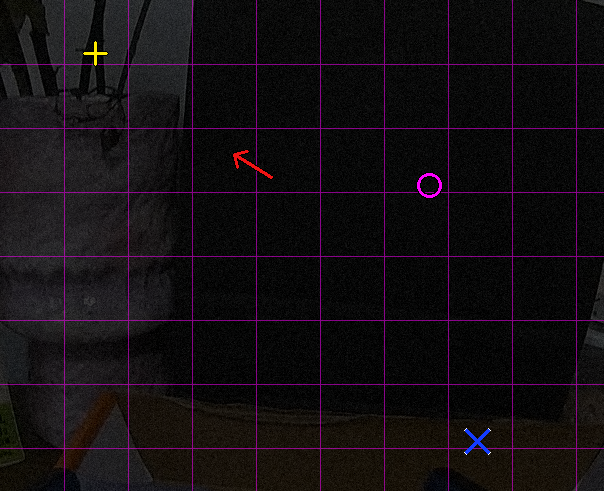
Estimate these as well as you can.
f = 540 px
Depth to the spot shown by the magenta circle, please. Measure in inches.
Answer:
Around 11.4 inches.
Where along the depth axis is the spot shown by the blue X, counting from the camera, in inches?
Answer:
Somewhere near 11.7 inches.
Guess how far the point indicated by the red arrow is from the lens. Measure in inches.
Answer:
The depth is 11.4 inches.
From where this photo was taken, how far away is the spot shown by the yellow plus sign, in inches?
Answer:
It's roughly 10.2 inches from the lens.
